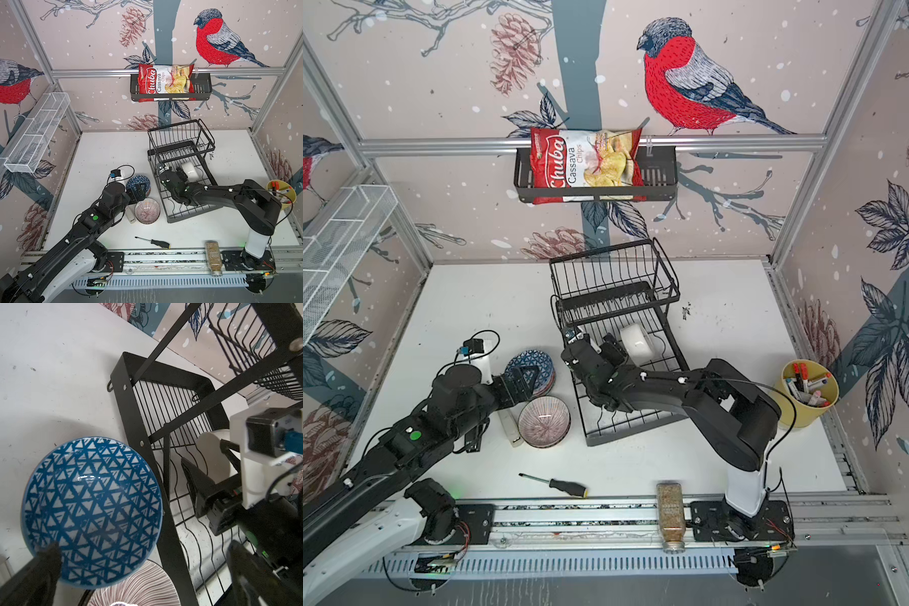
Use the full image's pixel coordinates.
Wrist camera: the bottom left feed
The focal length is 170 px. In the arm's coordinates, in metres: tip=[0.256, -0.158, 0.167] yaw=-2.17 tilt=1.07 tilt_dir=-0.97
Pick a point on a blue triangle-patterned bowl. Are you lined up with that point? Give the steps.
Blue triangle-patterned bowl: at (90, 510)
Spot straight below the gripper: (89, 549)
Error right in the image ~ 0.001 m
Error up in the image ~ 0.034 m
Image right, in the arm's axes = (cos(yaw), sin(yaw)) = (cos(-2.17), sin(-2.17)) = (-0.564, -0.826)
Image up, in the arm's axes = (-sin(yaw), cos(yaw)) = (0.826, -0.564)
Move = error right * image right + error up * image up = 0.001 * (-0.564, -0.826) + 0.034 * (0.826, -0.564) = (0.028, -0.020) m
Target = tip + move = (0.256, -0.158) + (0.028, -0.020) = (0.284, -0.178) m
Distance to move = sqrt(0.028**2 + (-0.020)**2) = 0.034 m
Lined up (within 0.02 m)? 0.034 >= 0.02, so no
